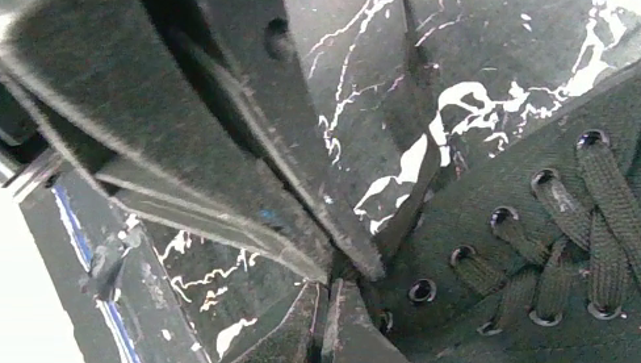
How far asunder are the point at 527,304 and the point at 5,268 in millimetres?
467

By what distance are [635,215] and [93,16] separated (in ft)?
0.42

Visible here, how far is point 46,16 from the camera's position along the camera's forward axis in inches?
3.17

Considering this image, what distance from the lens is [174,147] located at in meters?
0.11

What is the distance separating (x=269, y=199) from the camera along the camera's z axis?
0.13 meters

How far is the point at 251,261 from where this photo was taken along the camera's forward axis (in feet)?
0.98

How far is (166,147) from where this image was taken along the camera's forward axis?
0.367ft

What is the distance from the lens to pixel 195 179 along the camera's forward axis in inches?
4.71

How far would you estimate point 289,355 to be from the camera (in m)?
0.09

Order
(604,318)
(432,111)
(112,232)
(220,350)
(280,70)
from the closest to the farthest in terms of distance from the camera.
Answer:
(280,70)
(604,318)
(432,111)
(220,350)
(112,232)

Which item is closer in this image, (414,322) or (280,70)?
(280,70)

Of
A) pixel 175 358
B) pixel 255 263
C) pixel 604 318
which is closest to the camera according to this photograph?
pixel 604 318

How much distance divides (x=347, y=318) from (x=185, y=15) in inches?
2.54

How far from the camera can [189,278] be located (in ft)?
1.09

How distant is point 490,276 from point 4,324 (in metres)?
0.48

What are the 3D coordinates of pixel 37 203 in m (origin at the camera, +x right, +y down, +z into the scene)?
(-0.214, 0.017, 0.446)

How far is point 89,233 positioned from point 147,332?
0.09 metres

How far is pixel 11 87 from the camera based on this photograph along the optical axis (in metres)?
0.10

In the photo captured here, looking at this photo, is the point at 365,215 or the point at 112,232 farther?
the point at 112,232

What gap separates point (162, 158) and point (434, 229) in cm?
9.7

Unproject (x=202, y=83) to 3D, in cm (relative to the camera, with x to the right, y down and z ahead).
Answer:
(-2.4, -2.0, 12.3)

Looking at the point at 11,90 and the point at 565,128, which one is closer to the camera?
the point at 11,90

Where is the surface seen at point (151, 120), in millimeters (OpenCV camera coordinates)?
(-30, -11, 107)
